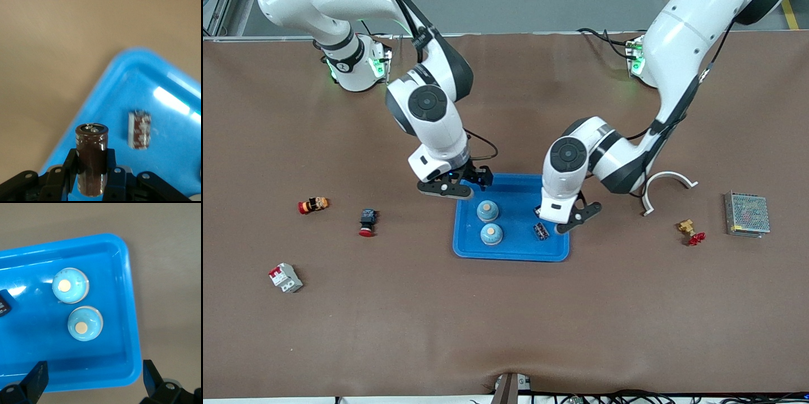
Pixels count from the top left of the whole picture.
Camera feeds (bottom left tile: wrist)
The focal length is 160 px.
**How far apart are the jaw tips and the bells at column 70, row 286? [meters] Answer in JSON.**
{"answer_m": 0.142}

